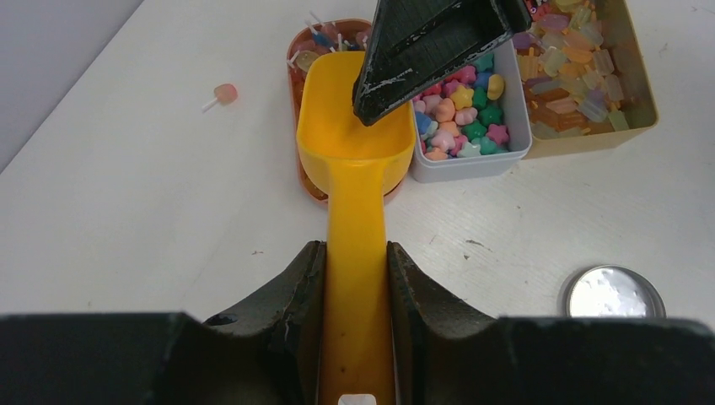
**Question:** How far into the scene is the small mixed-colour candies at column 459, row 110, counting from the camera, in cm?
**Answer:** 36.7 centimeters

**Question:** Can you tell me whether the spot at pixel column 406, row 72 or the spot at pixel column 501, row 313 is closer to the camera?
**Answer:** the spot at pixel column 406, row 72

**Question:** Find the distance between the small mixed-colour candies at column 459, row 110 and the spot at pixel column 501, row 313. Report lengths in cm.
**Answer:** 20.1 centimeters

